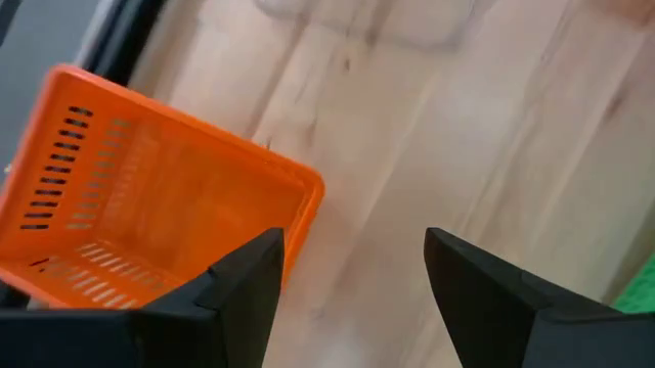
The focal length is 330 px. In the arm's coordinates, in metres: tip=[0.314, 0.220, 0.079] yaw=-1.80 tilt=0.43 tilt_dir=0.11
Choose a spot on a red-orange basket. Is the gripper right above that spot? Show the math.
Red-orange basket: at (141, 192)
Going straight down, the gripper lands at: (370, 225)
Error right in the picture ≈ -0.154 m
Error up in the picture ≈ 0.022 m
Picture right, in the arm's axes = (cos(yaw), sin(yaw)) = (cos(-1.80), sin(-1.80)) = (-0.227, -0.974)
Picture up, in the arm's axes = (-sin(yaw), cos(yaw)) = (0.974, -0.227)
Move = error right × picture right + error up × picture up = -0.154 × (-0.227, -0.974) + 0.022 × (0.974, -0.227) = (0.056, 0.145) m
New position = tip + move = (0.314, 0.220) + (0.056, 0.145) = (0.370, 0.365) m
Length of the move = √(0.056² + 0.145²) = 0.155 m
Lined up (within 0.02 m)? 0.155 ≥ 0.02, so no
